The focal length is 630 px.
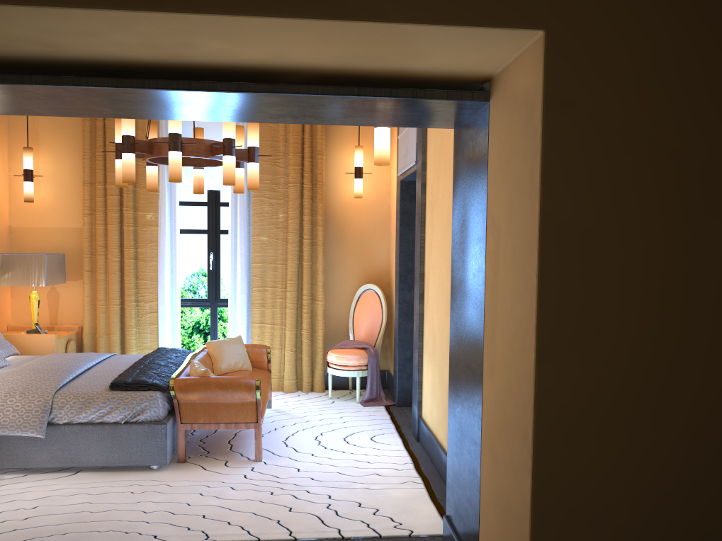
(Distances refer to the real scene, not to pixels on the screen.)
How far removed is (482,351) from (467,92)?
40.5 inches

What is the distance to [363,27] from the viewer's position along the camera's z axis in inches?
76.1

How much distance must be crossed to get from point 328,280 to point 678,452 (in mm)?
4903

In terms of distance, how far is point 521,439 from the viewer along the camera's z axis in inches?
82.1

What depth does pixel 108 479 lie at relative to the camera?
4.03 m

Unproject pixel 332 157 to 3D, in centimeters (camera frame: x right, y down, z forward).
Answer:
(-30, -119, 666)

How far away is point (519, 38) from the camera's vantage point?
2.01 metres

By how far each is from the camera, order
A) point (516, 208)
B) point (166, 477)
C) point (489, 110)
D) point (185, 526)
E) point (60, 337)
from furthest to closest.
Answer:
point (60, 337)
point (166, 477)
point (185, 526)
point (489, 110)
point (516, 208)

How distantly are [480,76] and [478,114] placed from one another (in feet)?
0.71

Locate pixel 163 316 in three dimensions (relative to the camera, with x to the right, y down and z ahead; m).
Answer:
(-2.02, 0.47, 6.40)

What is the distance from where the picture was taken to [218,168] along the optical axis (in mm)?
6770

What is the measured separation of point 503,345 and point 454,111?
103 centimetres

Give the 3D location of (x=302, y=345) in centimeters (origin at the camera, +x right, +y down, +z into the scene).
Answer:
(-60, 78, 651)

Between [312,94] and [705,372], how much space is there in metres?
1.69

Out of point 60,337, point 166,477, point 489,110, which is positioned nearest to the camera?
point 489,110

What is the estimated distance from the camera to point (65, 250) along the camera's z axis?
644 cm

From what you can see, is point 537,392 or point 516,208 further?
point 516,208

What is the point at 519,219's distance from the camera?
2136mm

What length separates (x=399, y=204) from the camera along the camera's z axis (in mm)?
5948

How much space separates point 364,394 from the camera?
648 centimetres

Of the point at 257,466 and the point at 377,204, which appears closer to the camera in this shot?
the point at 257,466

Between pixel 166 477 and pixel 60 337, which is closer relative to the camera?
pixel 166 477

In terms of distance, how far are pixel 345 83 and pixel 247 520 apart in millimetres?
2389
